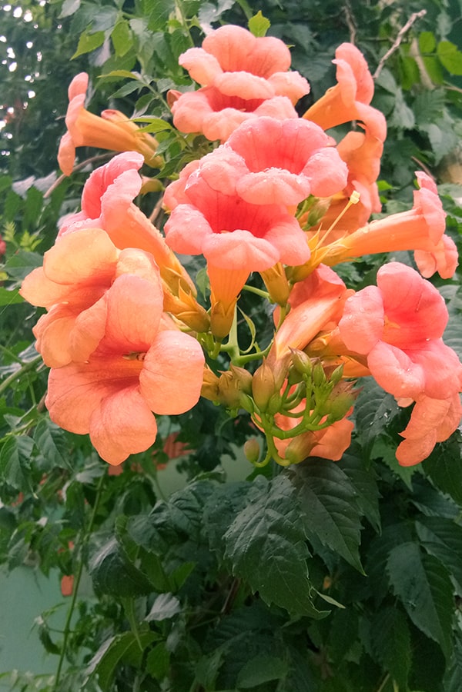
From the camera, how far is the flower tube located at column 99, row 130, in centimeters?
45.8 centimeters
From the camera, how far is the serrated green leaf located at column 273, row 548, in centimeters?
34.2 centimeters
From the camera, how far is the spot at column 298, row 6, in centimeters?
65.0 centimeters
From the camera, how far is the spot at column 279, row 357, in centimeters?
34.2 centimeters
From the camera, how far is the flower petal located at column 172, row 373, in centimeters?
28.3 centimeters
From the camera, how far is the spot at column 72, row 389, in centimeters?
30.5 centimeters
